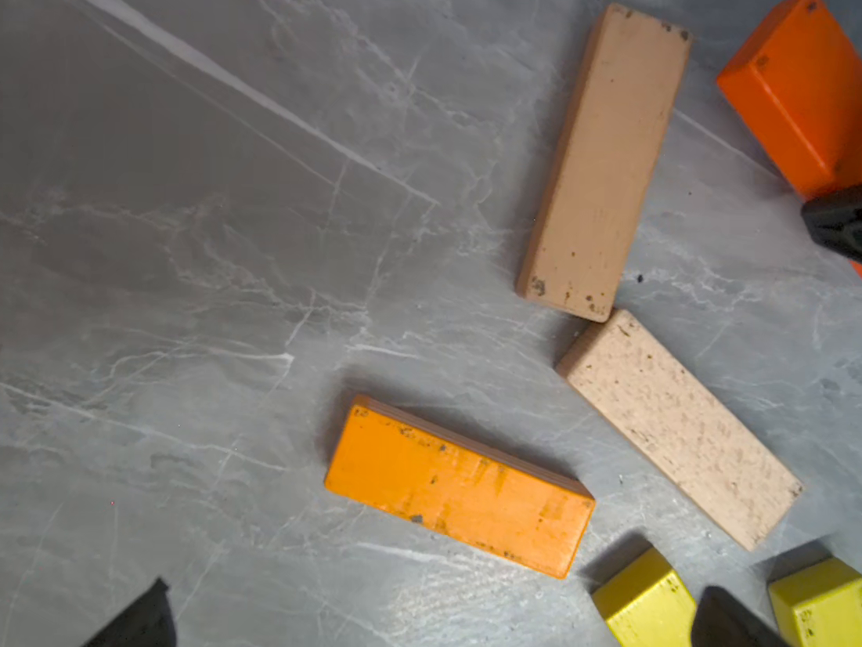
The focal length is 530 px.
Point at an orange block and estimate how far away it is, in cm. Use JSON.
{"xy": [795, 81], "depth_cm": 14.7}
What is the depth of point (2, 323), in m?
0.170
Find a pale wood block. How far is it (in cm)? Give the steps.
Pixel: (623, 372)
Opposite edges: (584, 333), (779, 519)
Size in the image = √((779 - 584)² + (519 - 333)²) = 269 px
True size ≈ 9.0 cm
Depth = focal length · true size / size in the image = 530 · 9.0 / 269 = 17.7 cm
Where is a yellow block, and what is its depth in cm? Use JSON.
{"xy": [822, 600], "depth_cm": 18.1}
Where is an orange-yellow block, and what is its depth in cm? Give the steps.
Pixel: (404, 467)
Opposite edges: (339, 440), (583, 534)
Size in the image = √((583 - 339)² + (534 - 440)²) = 261 px
True size ≈ 8.5 cm
Depth = focal length · true size / size in the image = 530 · 8.5 / 261 = 17.3 cm
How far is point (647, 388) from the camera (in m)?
0.171
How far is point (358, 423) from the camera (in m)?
0.166
